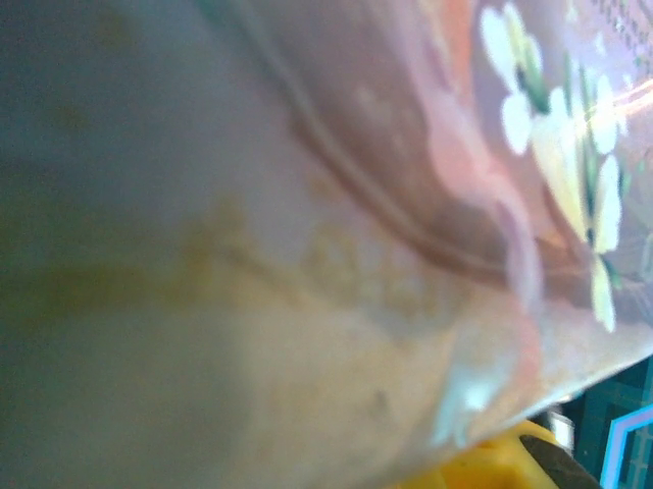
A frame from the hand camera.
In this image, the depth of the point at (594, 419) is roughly 21 in.
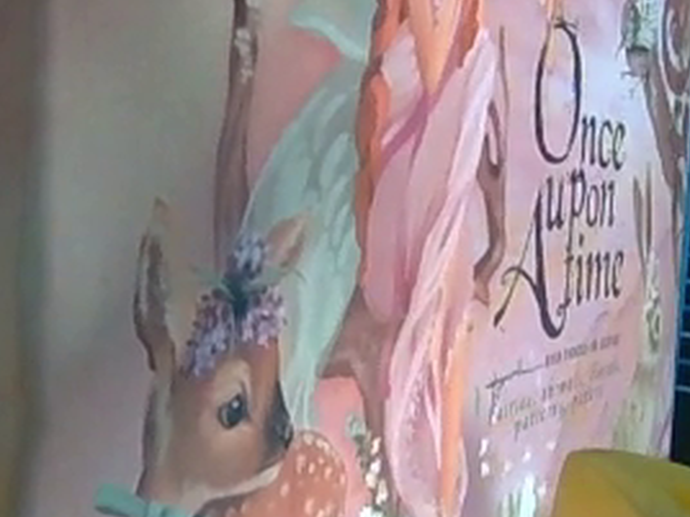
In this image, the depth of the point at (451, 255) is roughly 6 in.
